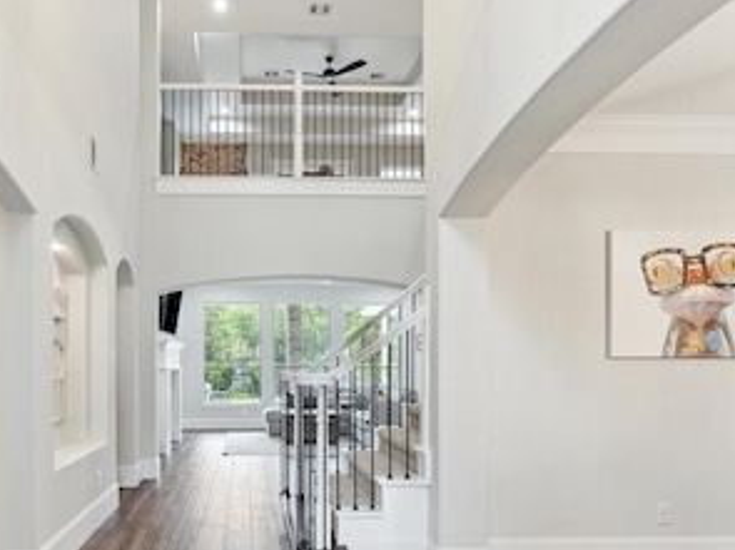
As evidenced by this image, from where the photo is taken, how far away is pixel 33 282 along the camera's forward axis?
372 centimetres

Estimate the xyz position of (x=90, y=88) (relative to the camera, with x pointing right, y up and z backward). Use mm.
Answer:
(-1933, 1284, -5043)

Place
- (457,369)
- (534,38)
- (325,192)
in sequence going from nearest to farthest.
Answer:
(534,38), (457,369), (325,192)

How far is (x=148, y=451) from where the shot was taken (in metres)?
7.29

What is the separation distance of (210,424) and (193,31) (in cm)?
770

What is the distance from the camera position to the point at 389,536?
414 centimetres

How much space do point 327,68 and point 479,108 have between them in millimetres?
7190

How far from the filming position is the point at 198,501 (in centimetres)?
628

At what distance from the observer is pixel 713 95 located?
14.4 ft

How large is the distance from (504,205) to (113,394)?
3.46 metres

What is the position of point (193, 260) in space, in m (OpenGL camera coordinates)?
(-1.77, 0.14, -7.25)

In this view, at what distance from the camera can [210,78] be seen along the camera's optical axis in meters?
11.2

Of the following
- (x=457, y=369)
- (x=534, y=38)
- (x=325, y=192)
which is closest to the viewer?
(x=534, y=38)

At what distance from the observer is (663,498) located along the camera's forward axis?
4478 millimetres

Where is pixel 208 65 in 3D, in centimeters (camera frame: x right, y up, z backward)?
(-232, 293, -1063)

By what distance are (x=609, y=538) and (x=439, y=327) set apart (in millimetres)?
1637

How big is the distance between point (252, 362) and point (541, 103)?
40.0 ft

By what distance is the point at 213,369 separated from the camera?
46.3 feet

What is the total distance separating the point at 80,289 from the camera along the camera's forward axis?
5450 millimetres

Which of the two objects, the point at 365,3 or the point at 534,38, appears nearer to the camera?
the point at 534,38

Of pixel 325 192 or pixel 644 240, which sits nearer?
pixel 644 240

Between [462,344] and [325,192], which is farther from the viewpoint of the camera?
[325,192]

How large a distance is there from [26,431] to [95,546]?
1.34 metres
